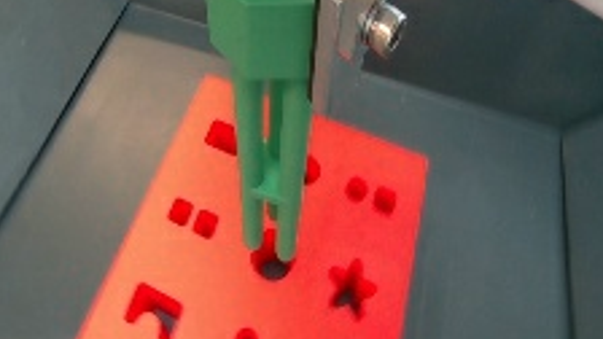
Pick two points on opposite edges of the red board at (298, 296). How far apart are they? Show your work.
True span ≈ 22.8 cm
Opposite edges: (130, 232), (399, 335)
Span in pixels = √((399 − 130)² + (335 − 232)²) = 288 px
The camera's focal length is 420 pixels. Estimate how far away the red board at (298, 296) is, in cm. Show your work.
Distance from the camera = focal length × true span ÷ span in pixels = 420 × 22.8 ÷ 288 = 33.2 cm
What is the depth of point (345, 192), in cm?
37.3
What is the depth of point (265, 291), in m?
0.335
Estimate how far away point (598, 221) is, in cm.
36.1
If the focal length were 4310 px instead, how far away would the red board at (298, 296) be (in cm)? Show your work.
Distance from the camera = focal length × true span ÷ span in pixels = 4310 × 22.8 ÷ 288 = 341.2 cm
